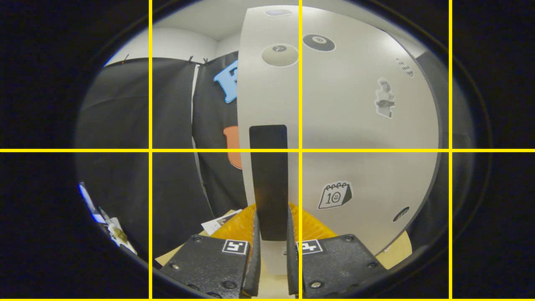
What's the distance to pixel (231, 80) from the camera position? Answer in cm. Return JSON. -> {"value_cm": 81.0}
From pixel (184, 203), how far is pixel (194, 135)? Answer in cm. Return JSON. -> {"value_cm": 58.8}
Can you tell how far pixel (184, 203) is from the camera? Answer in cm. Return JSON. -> {"value_cm": 77.0}
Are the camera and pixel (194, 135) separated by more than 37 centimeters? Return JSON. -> {"value": true}
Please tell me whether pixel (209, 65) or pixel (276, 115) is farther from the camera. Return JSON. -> {"value": "pixel (209, 65)"}
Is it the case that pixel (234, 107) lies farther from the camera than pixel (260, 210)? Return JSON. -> {"value": true}
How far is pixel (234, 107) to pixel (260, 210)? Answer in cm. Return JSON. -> {"value_cm": 81.8}
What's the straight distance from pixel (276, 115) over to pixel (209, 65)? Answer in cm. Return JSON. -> {"value_cm": 122.0}
